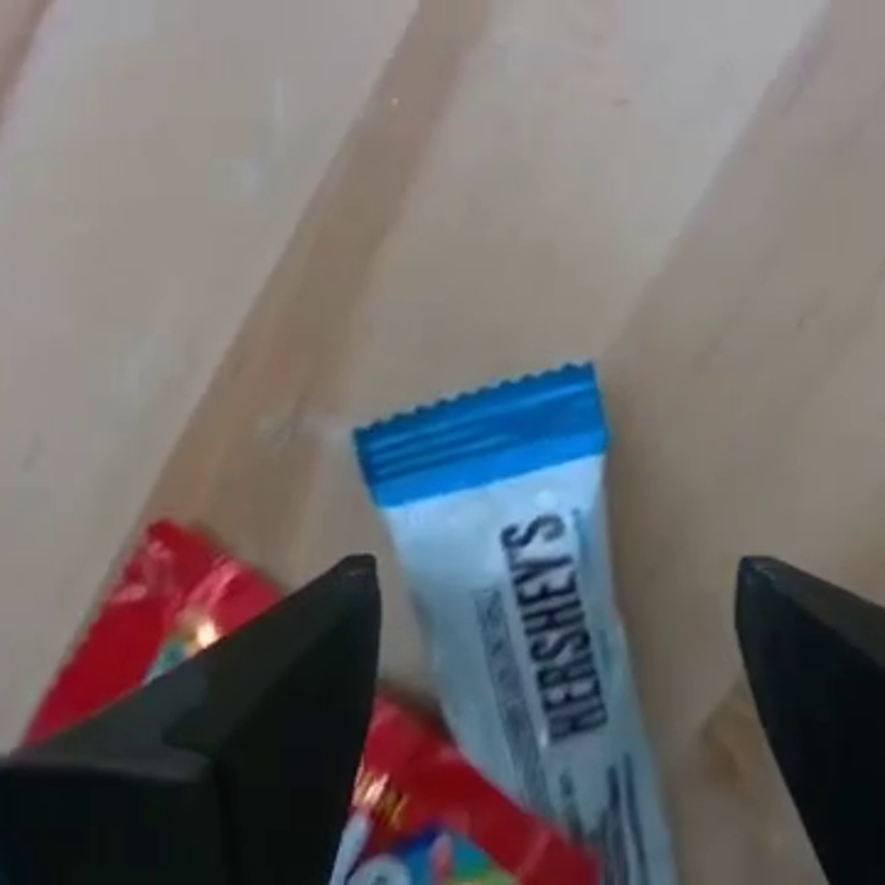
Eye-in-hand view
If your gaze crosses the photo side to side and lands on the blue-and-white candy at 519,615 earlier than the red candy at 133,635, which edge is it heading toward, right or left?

left

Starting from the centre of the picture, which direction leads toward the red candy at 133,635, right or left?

left

